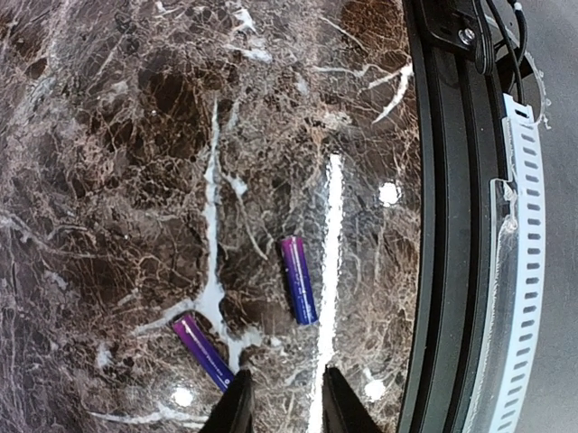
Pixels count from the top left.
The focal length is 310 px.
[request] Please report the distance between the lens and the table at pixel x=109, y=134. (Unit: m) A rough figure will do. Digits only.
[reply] 0.14
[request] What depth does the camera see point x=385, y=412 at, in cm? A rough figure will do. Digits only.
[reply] 15
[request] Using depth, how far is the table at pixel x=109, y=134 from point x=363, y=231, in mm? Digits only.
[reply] 142
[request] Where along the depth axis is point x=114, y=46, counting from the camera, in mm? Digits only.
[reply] 145
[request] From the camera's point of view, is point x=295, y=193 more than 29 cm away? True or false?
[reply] False.
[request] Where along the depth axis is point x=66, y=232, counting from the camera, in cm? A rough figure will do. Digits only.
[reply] 13
